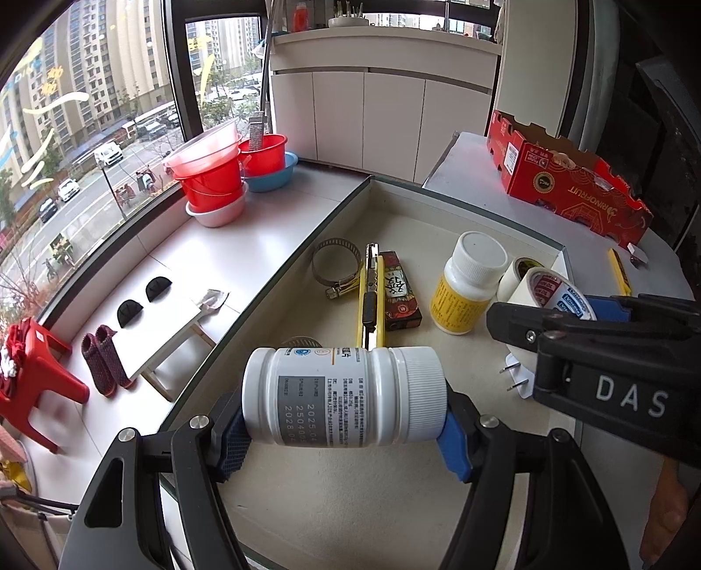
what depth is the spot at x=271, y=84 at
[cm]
Maybe 111 cm.
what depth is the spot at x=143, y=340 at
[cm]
Maybe 56 cm.
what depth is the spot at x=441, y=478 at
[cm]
Maybe 11 cm.
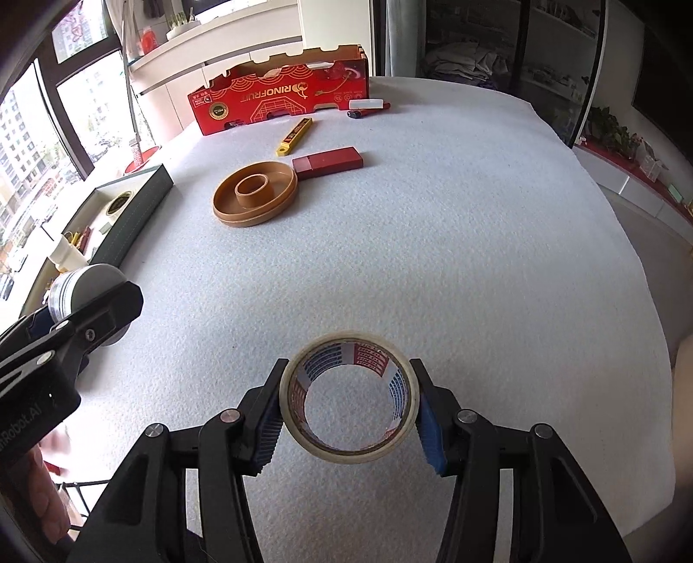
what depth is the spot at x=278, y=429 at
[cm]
Maybe 9 cm.
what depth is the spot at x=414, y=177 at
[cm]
Maybe 23 cm.
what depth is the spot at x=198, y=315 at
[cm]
Maybe 17 cm.
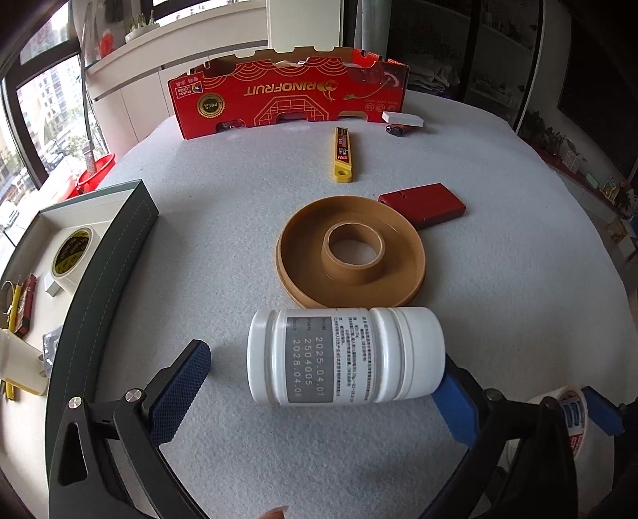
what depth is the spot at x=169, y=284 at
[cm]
Maybe 13 cm.
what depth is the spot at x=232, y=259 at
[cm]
Maybe 14 cm.
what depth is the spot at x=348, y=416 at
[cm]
Maybe 9 cm.
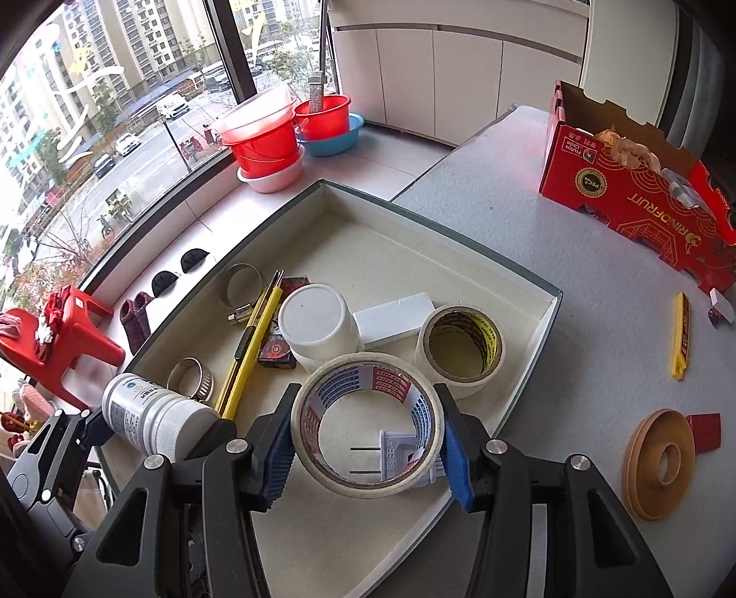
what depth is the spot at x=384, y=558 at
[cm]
Maybe 11 cm.
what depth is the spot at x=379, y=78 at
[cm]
Maybe 110 cm.
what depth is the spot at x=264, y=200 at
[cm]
Maybe 119 cm.
